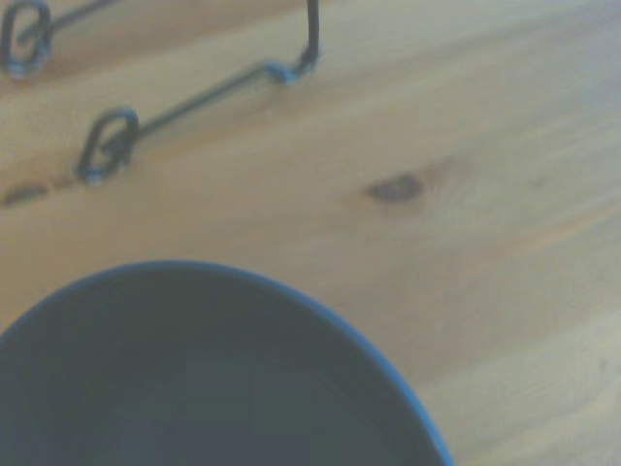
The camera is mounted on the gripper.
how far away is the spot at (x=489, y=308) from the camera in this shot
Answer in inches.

10.4 inches

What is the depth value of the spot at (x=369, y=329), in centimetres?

25.8 centimetres

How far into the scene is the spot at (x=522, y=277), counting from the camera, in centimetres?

27.0 centimetres

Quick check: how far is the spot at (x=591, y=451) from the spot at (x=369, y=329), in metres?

0.101 metres

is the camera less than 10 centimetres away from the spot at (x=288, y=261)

no

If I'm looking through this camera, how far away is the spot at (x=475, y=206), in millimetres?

282 millimetres

